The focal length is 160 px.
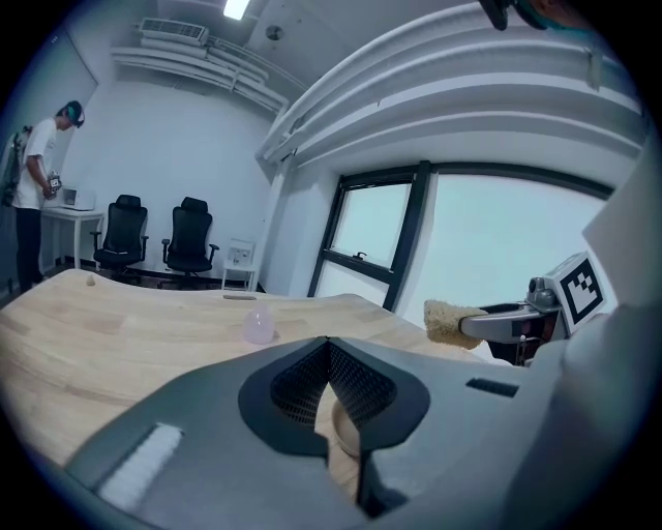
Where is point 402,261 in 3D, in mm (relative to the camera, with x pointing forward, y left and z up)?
(1024, -512, -1)

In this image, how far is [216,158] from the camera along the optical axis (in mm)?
1640

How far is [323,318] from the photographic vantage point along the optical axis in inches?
21.43

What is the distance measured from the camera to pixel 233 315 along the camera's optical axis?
398mm

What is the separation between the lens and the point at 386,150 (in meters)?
0.999

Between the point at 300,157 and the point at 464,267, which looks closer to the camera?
the point at 464,267

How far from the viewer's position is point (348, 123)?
1067 mm

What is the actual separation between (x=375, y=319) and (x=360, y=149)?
4.199 feet

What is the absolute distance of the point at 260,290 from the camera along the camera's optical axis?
2252 mm

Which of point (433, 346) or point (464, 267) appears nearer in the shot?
point (433, 346)

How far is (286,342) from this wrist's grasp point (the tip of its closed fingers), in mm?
314

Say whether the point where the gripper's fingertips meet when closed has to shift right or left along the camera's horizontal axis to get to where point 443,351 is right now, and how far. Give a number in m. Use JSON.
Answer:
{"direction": "right", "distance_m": 0.419}

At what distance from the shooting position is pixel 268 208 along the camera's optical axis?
195.3 cm

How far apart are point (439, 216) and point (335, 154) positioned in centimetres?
112.5

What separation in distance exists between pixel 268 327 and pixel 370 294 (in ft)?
3.389

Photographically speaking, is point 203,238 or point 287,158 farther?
point 287,158

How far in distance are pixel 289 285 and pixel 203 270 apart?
102.4 centimetres

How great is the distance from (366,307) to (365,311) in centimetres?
4.9

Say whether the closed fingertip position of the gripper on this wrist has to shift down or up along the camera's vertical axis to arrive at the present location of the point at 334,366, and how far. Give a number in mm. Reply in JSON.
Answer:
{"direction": "down", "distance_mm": 18}

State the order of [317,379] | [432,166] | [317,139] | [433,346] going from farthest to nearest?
[317,139] > [432,166] > [433,346] > [317,379]

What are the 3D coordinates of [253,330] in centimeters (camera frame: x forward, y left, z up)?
(32.1, 17.3, -16.0)

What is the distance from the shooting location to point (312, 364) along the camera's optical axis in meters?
0.085

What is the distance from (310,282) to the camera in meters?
1.780

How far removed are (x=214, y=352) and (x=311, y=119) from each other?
1692 mm

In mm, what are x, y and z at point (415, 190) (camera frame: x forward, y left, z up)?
(1003, -631, 516)

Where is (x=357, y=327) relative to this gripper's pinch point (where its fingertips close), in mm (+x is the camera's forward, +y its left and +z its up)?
(427, -94, -188)

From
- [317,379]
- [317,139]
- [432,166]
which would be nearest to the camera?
[317,379]
